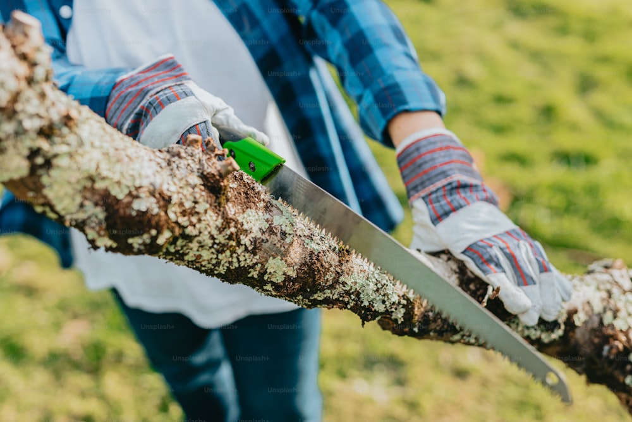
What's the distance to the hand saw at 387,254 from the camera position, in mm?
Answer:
696 millimeters
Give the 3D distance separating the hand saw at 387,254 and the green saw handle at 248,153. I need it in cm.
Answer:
15.4 centimeters
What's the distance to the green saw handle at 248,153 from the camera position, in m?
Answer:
0.658 meters
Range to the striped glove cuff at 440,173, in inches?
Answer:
29.9 inches
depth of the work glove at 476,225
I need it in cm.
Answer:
74.6 centimeters
